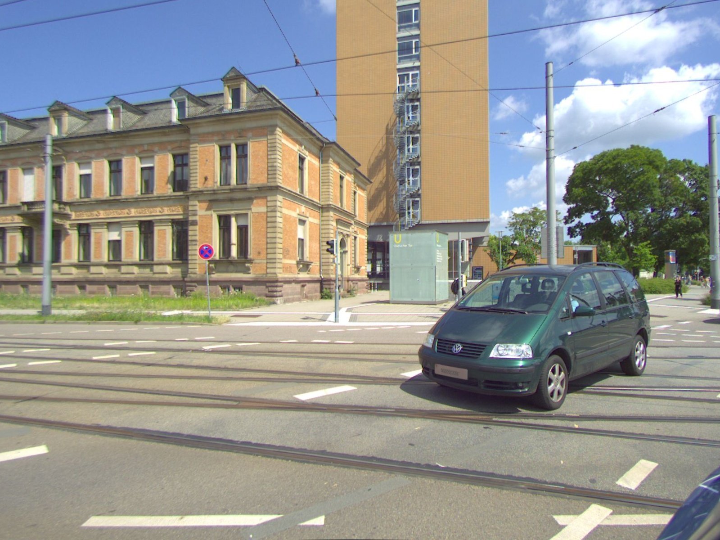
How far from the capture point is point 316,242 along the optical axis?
31.4 meters

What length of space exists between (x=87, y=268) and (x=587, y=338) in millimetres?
32734

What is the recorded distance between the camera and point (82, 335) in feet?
40.5

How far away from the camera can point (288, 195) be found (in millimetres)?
27053

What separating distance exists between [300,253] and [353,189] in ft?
32.8

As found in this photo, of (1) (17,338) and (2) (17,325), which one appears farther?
(2) (17,325)

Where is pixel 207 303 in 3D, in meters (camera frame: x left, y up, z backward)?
(7.56, -1.60, -22.01)

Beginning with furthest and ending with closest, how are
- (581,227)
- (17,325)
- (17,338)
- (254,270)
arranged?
1. (581,227)
2. (254,270)
3. (17,325)
4. (17,338)

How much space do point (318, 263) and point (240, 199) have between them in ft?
25.7

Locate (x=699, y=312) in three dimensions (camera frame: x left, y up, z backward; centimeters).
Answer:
(-1695, -206, -2256)

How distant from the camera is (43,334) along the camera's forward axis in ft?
41.9

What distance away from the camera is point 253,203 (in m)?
26.0

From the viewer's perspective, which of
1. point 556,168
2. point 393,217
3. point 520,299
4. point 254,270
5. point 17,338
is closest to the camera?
point 520,299

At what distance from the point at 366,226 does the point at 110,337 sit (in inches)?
1340

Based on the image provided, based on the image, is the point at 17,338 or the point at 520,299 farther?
the point at 17,338

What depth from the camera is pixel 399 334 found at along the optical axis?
1295 cm

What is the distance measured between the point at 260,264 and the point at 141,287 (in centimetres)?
935

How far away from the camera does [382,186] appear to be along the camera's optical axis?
52430 millimetres

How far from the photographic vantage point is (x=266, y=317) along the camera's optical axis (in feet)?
61.0

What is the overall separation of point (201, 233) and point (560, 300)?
970 inches

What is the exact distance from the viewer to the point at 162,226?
93.9ft

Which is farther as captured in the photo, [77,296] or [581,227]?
[581,227]

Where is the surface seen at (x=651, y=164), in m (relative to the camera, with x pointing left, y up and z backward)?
(-38.99, 13.57, -60.18)
